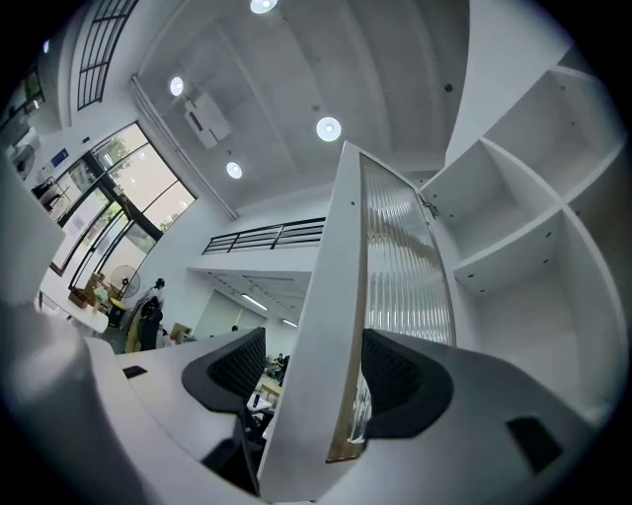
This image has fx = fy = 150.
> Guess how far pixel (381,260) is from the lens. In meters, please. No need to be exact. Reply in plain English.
Looks like 0.2 meters.
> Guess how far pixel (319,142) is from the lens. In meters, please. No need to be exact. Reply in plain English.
Looks like 3.5 meters.
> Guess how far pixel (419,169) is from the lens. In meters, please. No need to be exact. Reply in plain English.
Looks like 2.9 meters.
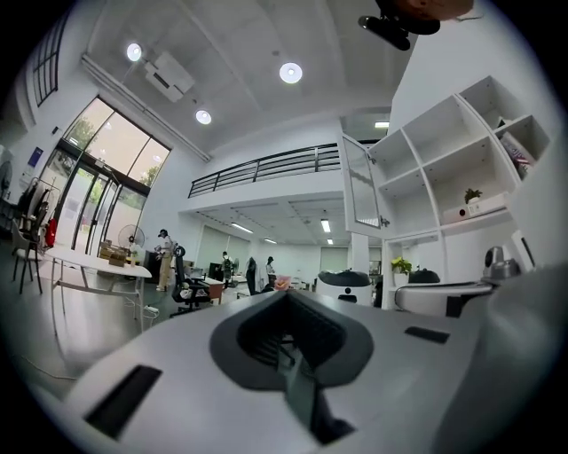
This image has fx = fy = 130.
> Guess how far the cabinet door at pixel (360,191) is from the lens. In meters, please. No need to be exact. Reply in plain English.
Looks like 0.6 meters.
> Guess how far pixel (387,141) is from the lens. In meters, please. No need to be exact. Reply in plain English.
Looks like 0.7 meters.
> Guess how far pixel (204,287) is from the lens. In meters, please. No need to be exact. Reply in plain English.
Looks like 1.7 meters.
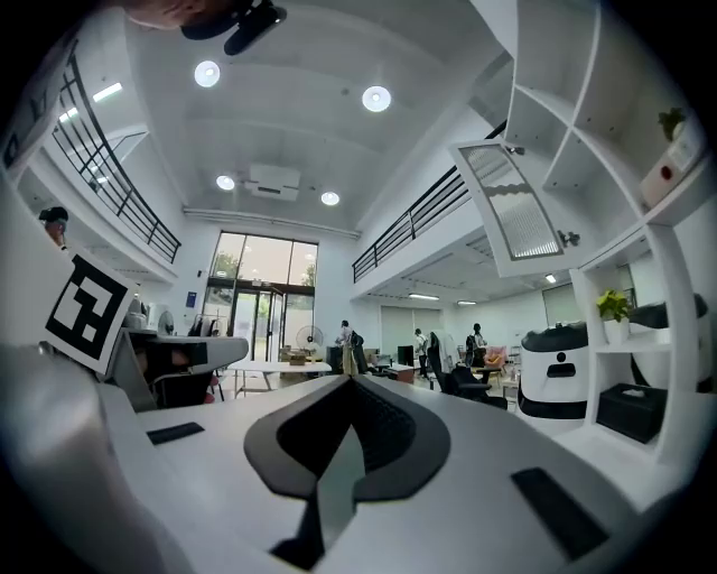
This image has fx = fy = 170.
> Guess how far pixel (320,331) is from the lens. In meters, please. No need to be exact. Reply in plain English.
Looks like 5.1 meters.
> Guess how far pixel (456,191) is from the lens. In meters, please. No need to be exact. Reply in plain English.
Looks like 2.3 meters.
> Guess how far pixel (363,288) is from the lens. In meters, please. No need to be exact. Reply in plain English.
Looks like 5.1 meters.
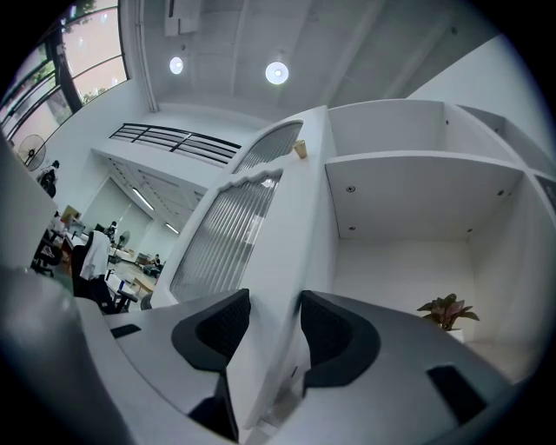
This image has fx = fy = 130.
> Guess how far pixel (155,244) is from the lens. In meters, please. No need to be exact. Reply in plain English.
Looks like 4.9 meters.
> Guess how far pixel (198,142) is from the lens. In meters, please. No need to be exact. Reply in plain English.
Looks like 2.4 meters.
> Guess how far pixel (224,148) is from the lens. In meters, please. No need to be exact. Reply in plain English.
Looks like 2.5 meters.
